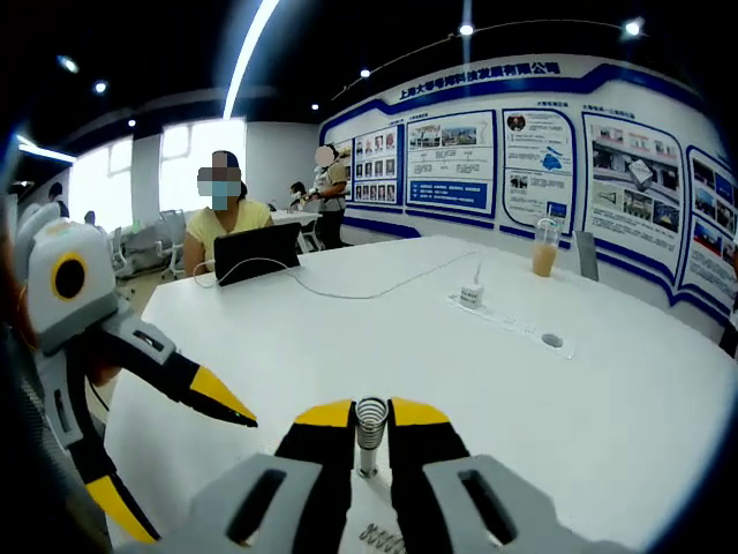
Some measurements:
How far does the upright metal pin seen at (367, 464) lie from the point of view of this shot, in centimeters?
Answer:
roughly 13.5 centimeters
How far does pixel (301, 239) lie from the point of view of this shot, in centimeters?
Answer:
roughly 214.8 centimeters
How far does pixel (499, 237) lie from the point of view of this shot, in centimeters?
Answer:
roughly 200.6 centimeters
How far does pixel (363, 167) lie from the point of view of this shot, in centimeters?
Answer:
roughly 332.7 centimeters
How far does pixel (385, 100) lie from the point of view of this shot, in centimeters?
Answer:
roughly 259.8 centimeters
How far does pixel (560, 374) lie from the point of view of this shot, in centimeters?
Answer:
roughly 23.3 centimeters
